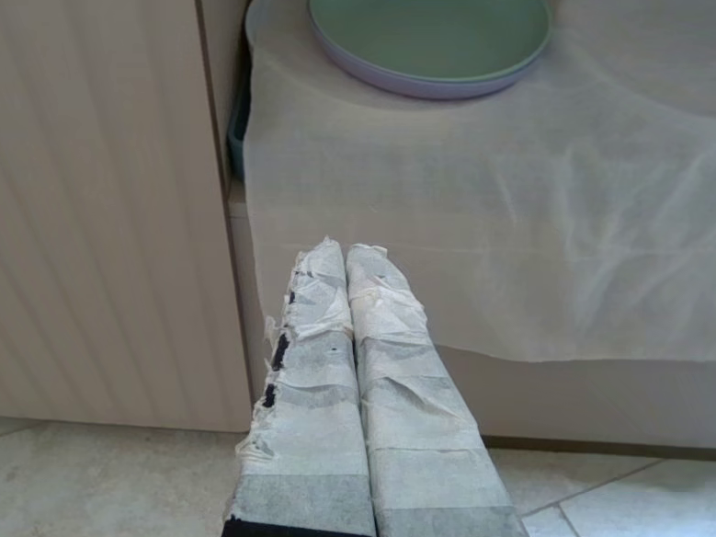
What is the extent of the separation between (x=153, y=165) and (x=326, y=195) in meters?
0.132

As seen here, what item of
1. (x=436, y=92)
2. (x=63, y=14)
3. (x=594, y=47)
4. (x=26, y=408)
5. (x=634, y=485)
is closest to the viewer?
(x=63, y=14)

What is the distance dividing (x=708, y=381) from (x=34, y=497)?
0.787m

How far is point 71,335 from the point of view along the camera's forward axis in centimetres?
57.0

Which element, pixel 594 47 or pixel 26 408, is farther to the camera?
pixel 26 408

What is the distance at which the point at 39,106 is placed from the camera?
374 millimetres

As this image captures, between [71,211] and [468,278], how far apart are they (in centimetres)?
32.5

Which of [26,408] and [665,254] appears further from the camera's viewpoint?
[26,408]

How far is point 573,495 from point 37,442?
70.1 centimetres

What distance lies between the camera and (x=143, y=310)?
543 millimetres

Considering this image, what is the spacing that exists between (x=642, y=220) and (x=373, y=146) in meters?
0.212

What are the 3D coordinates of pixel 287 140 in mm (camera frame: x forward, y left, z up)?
(450, 54, 96)

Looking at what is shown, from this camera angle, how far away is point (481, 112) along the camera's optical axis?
46.7 centimetres

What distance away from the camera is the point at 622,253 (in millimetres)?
492

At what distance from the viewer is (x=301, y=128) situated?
0.450 m

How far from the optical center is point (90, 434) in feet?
2.476

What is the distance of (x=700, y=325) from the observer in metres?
0.537

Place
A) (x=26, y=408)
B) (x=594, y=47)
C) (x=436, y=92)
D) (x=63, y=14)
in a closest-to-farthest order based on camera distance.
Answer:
1. (x=63, y=14)
2. (x=436, y=92)
3. (x=594, y=47)
4. (x=26, y=408)

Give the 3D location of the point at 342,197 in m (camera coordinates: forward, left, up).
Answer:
(0.464, 0.013, 0.054)

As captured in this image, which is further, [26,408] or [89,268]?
[26,408]

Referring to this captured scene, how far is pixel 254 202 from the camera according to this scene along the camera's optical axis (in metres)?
0.468

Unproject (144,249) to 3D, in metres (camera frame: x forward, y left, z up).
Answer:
(0.480, 0.177, 0.015)

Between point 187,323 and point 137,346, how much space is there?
0.073 metres
